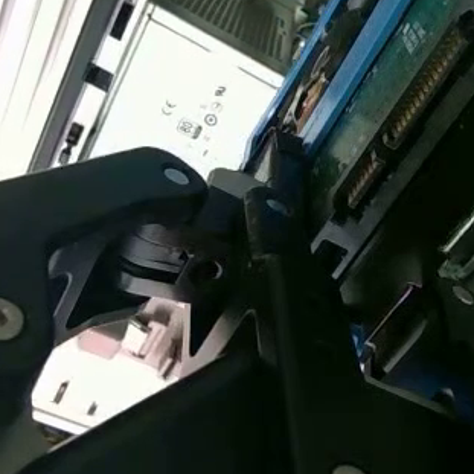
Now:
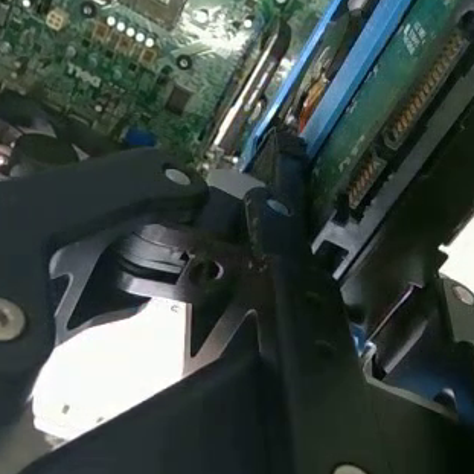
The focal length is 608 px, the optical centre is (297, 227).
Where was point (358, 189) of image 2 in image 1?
moved
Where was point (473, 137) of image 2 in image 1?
moved
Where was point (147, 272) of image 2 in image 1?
on the gripper
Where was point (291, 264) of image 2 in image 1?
on the gripper
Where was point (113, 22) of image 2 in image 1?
hidden
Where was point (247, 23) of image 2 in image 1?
hidden
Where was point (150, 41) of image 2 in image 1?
hidden
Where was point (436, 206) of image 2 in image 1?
moved
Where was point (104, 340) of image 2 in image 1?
hidden
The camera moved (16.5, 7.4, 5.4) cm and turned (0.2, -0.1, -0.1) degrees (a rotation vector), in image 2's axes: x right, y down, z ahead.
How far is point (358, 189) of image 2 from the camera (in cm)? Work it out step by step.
Match in image 1: it moved, so can't triangulate
Estimated depth ≈ 12.6 cm
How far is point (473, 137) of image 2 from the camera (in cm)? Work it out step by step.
Match in image 1: it moved, so can't triangulate
Estimated depth ≈ 11.7 cm
